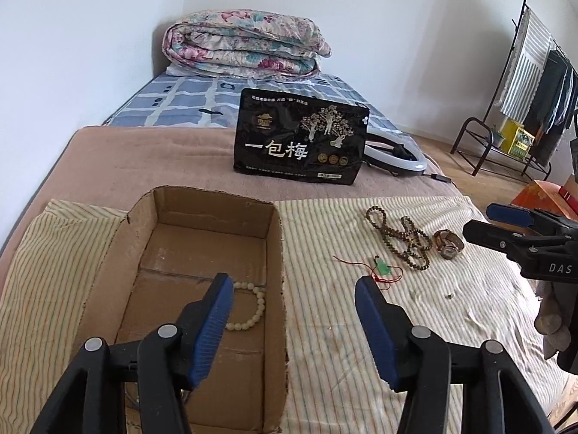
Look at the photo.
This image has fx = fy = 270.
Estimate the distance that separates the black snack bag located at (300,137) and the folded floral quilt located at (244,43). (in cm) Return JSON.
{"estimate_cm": 80}
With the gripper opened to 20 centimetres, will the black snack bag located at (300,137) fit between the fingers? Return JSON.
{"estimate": true}
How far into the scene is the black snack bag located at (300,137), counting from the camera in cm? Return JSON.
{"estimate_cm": 45}
